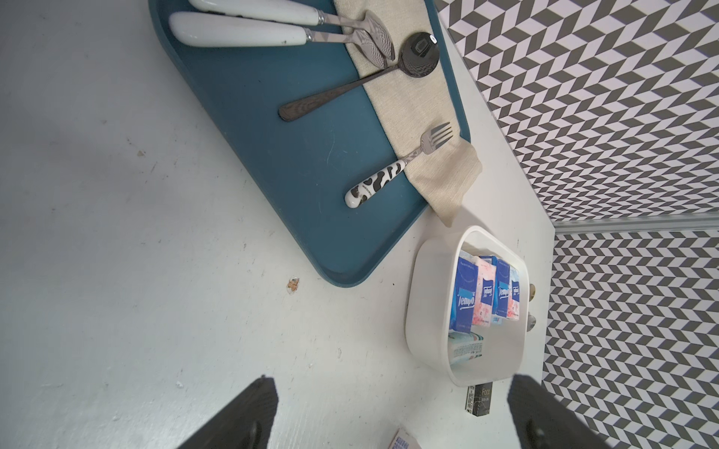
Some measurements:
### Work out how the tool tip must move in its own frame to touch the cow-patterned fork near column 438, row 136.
Right 80 mm, then up 50 mm, then forward 280 mm

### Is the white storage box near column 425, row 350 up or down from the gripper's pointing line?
Down

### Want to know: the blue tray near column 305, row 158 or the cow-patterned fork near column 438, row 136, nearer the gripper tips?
The blue tray

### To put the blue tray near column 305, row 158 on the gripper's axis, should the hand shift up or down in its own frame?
Up

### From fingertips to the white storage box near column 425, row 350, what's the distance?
197 mm

